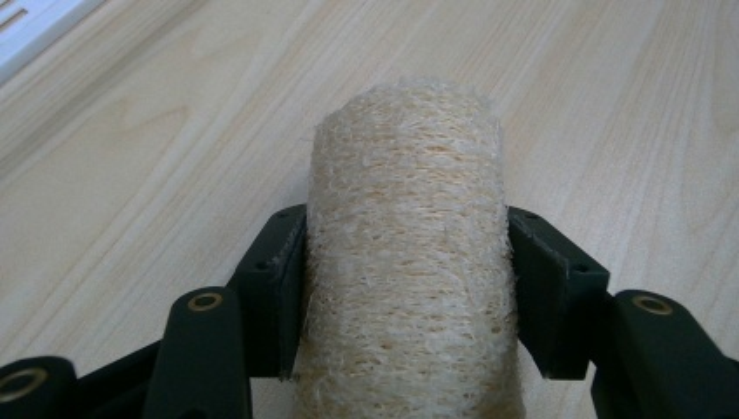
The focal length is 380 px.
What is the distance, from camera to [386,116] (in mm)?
70

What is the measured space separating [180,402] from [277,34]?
0.14 meters

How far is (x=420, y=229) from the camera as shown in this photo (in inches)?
2.45

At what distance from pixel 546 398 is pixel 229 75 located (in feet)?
0.48

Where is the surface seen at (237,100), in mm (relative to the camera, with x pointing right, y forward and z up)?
(-48, 138, 40)

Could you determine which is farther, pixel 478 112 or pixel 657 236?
pixel 657 236

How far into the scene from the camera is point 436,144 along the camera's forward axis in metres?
0.07

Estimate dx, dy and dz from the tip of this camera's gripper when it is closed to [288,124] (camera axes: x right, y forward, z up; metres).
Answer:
(-0.038, 0.021, 0.038)

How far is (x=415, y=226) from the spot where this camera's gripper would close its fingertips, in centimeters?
5.1

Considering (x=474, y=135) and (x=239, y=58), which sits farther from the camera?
(x=239, y=58)

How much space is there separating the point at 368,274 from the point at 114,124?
123 mm

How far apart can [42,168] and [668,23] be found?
0.24 m

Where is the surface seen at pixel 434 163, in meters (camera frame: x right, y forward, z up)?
(0.011, 0.066, 0.008)

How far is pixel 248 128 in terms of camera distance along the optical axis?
13.4 cm

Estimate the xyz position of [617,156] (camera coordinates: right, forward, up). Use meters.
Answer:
(0.086, 0.131, 0.019)

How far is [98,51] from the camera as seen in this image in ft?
0.47

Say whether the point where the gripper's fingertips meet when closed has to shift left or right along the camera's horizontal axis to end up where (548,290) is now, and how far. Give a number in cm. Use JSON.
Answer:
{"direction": "right", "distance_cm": 2.4}

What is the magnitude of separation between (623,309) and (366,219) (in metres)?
0.04

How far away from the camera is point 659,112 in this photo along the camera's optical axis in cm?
13.7

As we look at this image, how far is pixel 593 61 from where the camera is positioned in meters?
0.14

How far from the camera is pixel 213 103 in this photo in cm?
13.7

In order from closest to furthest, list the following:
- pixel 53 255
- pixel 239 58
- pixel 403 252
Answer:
pixel 403 252, pixel 53 255, pixel 239 58

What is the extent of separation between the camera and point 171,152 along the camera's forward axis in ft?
0.43

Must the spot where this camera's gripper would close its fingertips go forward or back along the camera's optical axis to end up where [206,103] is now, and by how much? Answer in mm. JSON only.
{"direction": "forward", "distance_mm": 23}

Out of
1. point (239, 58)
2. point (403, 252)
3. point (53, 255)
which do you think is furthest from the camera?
point (239, 58)

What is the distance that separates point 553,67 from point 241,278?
139 mm

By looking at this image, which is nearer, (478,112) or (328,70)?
(478,112)
